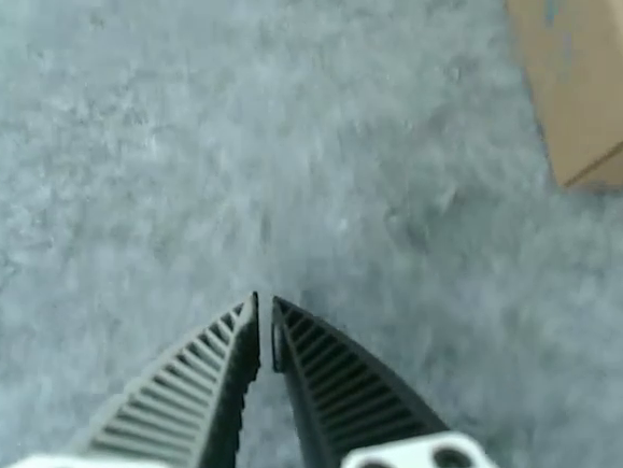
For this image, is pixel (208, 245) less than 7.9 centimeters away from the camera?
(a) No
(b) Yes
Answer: a
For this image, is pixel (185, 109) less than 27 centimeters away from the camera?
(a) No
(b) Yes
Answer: b
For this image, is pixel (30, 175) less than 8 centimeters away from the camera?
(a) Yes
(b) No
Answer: b
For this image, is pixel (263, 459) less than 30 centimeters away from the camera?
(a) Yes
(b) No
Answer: a
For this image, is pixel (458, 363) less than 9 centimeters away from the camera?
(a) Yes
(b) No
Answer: b
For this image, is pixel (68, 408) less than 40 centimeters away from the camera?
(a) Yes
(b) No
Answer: a
